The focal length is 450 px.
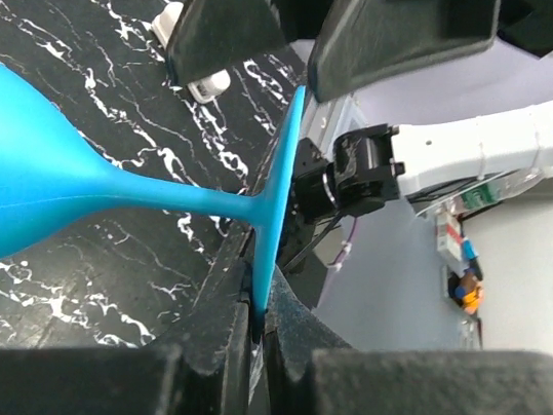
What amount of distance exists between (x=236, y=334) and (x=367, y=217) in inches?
25.46

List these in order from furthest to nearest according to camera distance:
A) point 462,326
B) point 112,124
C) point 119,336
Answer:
point 462,326, point 112,124, point 119,336

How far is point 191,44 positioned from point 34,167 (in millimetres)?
69

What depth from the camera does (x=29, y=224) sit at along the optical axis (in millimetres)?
121

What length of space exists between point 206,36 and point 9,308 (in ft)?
0.833

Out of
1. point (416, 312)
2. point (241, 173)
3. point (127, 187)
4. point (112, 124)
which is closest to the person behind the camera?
point (127, 187)

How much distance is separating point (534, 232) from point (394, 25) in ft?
9.689

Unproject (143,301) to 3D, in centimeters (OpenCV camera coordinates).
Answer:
(-11.6, 8.2, 38.1)

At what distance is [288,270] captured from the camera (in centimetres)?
51.9

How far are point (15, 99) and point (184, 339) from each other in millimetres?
87

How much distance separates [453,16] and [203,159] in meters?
0.360

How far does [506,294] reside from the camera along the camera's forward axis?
8.360 ft

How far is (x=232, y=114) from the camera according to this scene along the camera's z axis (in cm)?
54.3

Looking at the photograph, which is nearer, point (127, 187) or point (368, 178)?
point (127, 187)

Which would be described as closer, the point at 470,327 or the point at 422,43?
the point at 422,43

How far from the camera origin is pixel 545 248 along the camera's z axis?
257.7cm

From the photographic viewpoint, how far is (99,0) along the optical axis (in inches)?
17.32

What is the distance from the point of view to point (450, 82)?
71.6 cm

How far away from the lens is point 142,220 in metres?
0.403

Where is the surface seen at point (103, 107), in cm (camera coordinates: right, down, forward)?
(-16.1, -9.3, 40.7)

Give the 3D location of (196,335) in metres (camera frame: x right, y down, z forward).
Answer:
(-0.015, 0.023, 0.081)

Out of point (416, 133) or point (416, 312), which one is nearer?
point (416, 133)

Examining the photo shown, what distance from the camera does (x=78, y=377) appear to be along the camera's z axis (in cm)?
3.1
